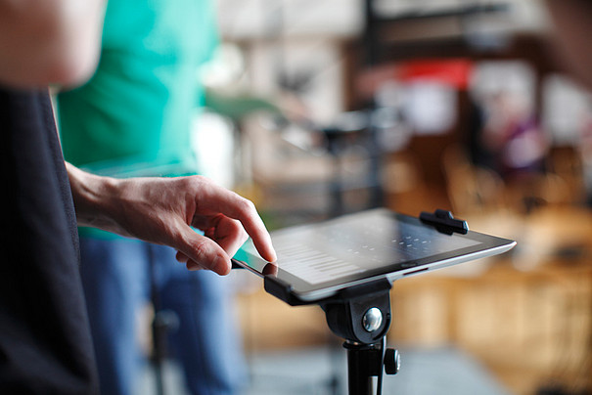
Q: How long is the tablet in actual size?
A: I make the tablet about 25.0cm.
